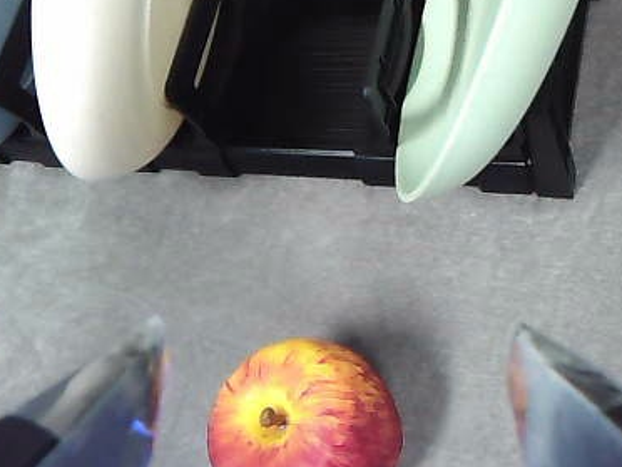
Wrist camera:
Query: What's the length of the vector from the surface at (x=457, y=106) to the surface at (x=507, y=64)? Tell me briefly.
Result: Roughly 2.3 cm.
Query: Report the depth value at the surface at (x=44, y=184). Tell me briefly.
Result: About 46.7 cm.
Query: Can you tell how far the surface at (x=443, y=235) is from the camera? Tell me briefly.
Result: About 35.1 cm from the camera.
